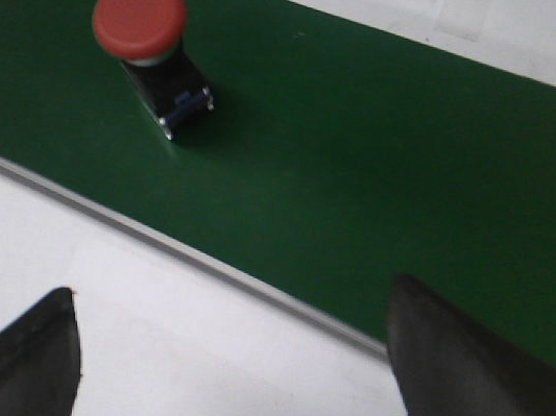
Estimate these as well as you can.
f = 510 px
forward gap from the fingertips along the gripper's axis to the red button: 11.3 cm.
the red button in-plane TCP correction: Left: 3.8 cm / up: 6.2 cm.
